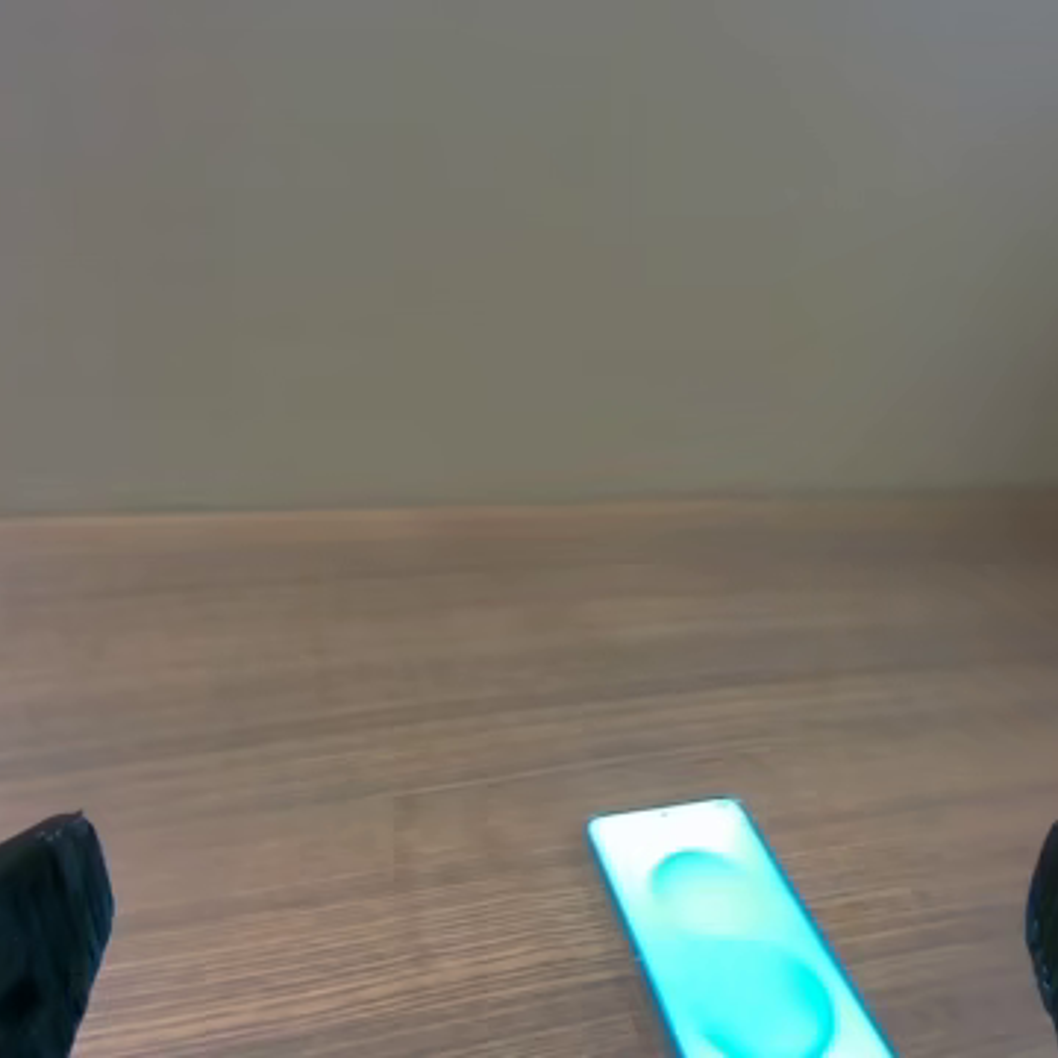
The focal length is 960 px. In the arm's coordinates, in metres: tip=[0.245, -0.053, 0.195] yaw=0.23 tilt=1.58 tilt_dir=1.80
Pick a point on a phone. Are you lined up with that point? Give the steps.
Phone: at (753, 994)
Spot straight below the gripper: below the picture
Gap right in the picture: about 0.081 m
Gap up in the picture: about 0.153 m
Picture right, in the arm's axes = (cos(yaw), sin(yaw)) = (cos(0.23), sin(0.23)) = (0.974, 0.228)
Picture up, in the arm's axes = (-sin(yaw), cos(yaw)) = (-0.228, 0.974)
Move = gap right * picture right + gap up * picture up = 0.081 * (0.974, 0.228) + 0.153 * (-0.228, 0.974) = (0.044, 0.167) m
Target = tip + move = (0.245, -0.053) + (0.044, 0.167) = (0.289, 0.114) m
Length of the move = sqrt(0.044^2 + 0.167^2) = 0.173 m
Lined up (within 0.02 m)? 0.173 >= 0.02, so no
